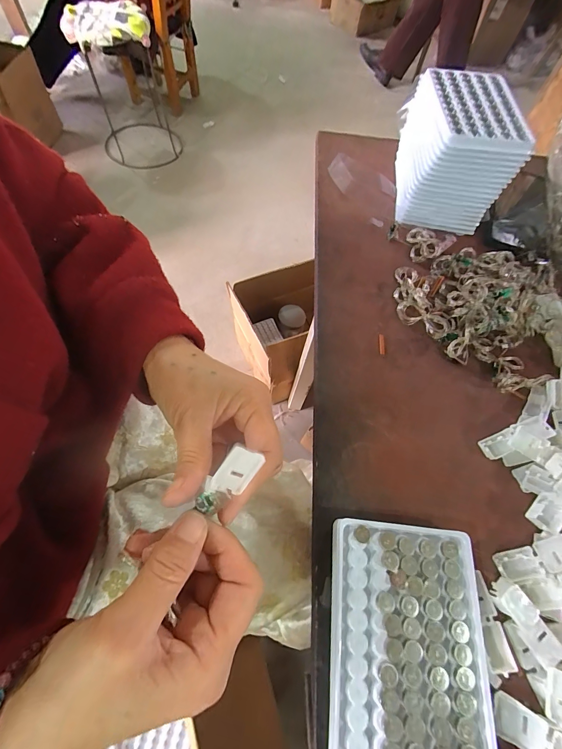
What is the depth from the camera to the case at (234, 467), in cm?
17.3
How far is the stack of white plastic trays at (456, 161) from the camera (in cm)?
36.6
